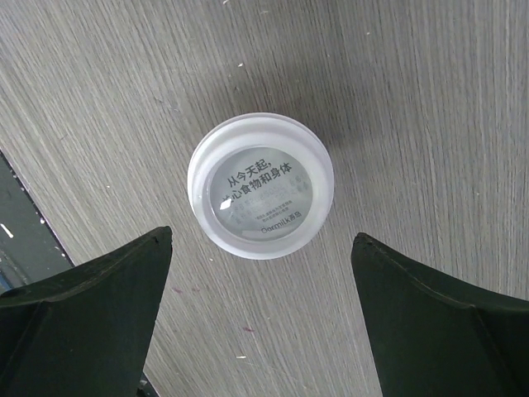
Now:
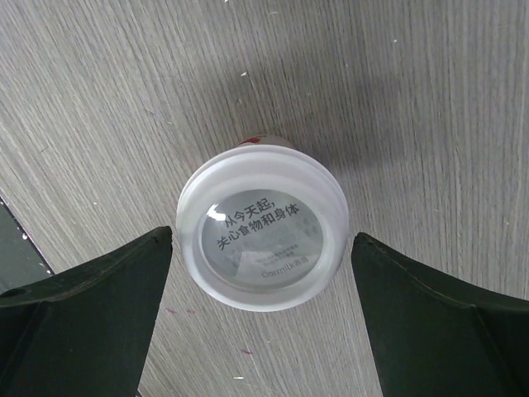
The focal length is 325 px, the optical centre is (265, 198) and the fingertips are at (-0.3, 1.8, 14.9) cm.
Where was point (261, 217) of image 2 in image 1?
[260, 176]
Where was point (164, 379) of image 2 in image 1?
[170, 361]
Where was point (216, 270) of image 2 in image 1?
[224, 225]
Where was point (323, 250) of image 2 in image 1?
[313, 203]
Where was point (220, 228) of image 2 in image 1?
[225, 188]
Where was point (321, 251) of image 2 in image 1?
[311, 203]
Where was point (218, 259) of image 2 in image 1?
[224, 216]
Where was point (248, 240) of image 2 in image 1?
[249, 198]
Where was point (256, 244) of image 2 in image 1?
[256, 202]
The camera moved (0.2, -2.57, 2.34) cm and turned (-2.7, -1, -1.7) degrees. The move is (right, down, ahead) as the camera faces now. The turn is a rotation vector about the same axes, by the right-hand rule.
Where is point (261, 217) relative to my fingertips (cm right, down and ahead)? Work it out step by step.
Match in image 1: (260, 176)
Lens distortion: small
Corrected for the turn = (260, 176) rotated by (2.7, 1, 1.7) degrees = (267, 161)
Shift in y = 161 - 217 = -56 px
Pixels from centre = 161 - 198 = -37 px
Depth = (focal length · move down - pixels from centre · move ahead) / shift = (325 · (-2.57) - (-37) · 2.34) / (-56) = (-835.25 - (-86.58)) / (-56) = -748.67 / (-56) = 13.4 cm
Right of the camera = (x - centre x) · depth / focal length = (261 - 265) · 13.4 / 325 = -0.2 cm
Down from the camera = (y - centre y) · depth / focal length = (217 - 198) · 13.4 / 325 = 0.8 cm
Offset = (right, down, depth) - fingertips = (-0.2, 0.8, 13.4) - (-0.3, 1.8, 14.9) = (0.1, -1.0, -1.5) cm
Would the fingertips close on that exact spot? no
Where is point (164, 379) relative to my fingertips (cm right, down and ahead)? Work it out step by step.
Match in image 1: (170, 361)
Lens distortion: small
Corrected for the turn = (170, 361) rotated by (2.7, 1, 1.7) degrees = (174, 339)
Shift in y = 339 - 379 = -40 px
Pixels from centre = 339 - 198 = 141 px
Depth = (focal length · move down - pixels from centre · move ahead) / shift = (325 · (-2.57) - 141 · 2.34) / (-40) = (-835.25 - 329.94) / (-40) = -1165.19 / (-40) = 29.1 cm
Right of the camera ≈ -9.2 cm
Down from the camera ≈ 16.5 cm
Offset = (right, down, depth) - fingertips = (-9.2, 16.5, 29.1) - (-0.3, 1.8, 14.9) = (-8.9, 14.7, 14.2) cm
Would the fingertips close on that exact spot? no
